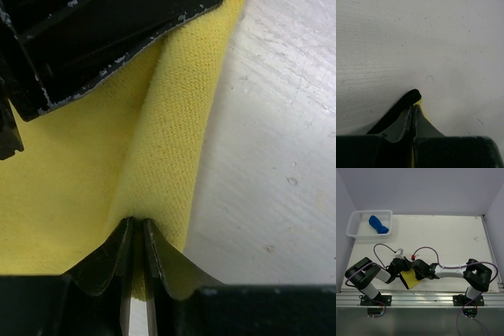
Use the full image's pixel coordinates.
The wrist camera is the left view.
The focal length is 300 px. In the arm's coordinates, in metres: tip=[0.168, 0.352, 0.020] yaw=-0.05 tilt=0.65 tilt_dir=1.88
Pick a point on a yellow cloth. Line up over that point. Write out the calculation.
Yellow cloth: pixel (80, 177)
Going straight down, the gripper lands at: (137, 226)
Offset right in the image ≈ -0.031 m
Offset up in the image ≈ 0.021 m
Image right, in the arm's axes = (cos(yaw), sin(yaw)) = (cos(-0.05), sin(-0.05)) = (0.999, -0.050)
Image up, in the arm's axes = (-sin(yaw), cos(yaw)) = (0.050, 0.999)
Move = offset right * image right + offset up * image up = -0.031 * (0.999, -0.050) + 0.021 * (0.050, 0.999) = (-0.030, 0.023) m
Target = tip + move = (0.168, 0.352) + (-0.030, 0.023) = (0.138, 0.375) m
Length of the move = sqrt((-0.030)^2 + 0.023^2) = 0.038 m
Lined up already (within 0.02 m)? 0.038 >= 0.02, so no
